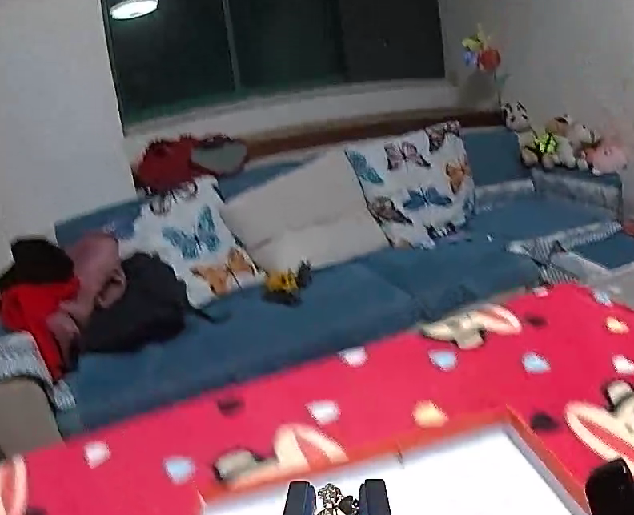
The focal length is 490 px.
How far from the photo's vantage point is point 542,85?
2344mm

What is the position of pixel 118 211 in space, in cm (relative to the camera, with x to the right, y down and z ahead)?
(-75.2, -20.4, 177.9)

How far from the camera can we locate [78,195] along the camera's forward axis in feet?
6.02

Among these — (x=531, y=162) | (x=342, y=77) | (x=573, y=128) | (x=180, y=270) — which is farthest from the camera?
(x=342, y=77)

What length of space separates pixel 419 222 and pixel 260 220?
64.7cm

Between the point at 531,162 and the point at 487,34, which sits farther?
the point at 487,34

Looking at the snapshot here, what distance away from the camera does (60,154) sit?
1758 mm

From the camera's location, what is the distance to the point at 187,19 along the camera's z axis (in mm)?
2432

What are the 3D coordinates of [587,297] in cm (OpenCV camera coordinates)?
(41.2, 4.5, 67.3)

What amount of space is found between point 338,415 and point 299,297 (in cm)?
109.9

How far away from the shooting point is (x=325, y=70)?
2.82 meters

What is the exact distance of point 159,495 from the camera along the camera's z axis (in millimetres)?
414

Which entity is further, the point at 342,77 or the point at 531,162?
the point at 342,77

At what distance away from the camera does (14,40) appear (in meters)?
1.55

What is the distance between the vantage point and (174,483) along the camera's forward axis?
428 millimetres

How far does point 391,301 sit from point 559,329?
0.90 meters

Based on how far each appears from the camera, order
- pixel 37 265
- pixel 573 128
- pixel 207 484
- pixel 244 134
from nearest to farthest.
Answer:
pixel 207 484
pixel 37 265
pixel 573 128
pixel 244 134

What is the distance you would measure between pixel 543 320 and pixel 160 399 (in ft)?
3.17

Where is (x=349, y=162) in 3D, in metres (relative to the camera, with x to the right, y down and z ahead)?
(0.129, -0.393, 2.005)

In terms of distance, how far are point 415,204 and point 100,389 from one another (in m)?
1.41

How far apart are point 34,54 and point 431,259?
1758mm

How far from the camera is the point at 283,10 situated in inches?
103.53

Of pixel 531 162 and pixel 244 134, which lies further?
pixel 244 134
